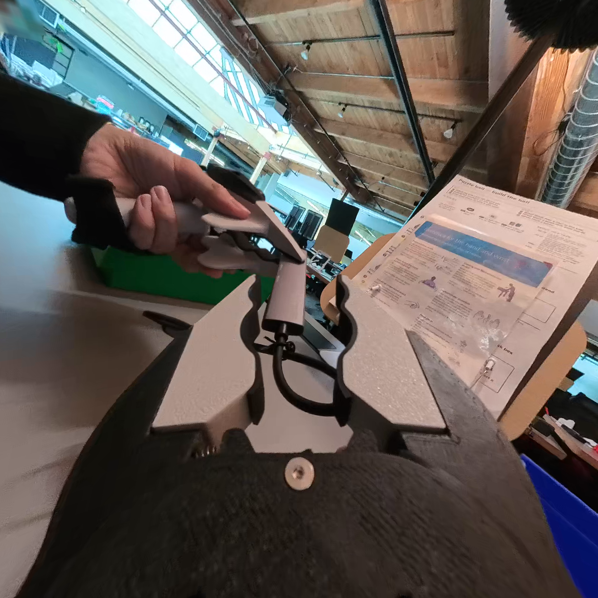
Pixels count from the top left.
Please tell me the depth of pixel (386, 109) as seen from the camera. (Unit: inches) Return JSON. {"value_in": 169.1}
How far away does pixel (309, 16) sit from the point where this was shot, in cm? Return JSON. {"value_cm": 344.5}
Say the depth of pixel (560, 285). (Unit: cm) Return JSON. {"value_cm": 38.3}
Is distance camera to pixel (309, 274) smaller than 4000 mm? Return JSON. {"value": true}
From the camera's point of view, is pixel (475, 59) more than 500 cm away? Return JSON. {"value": false}
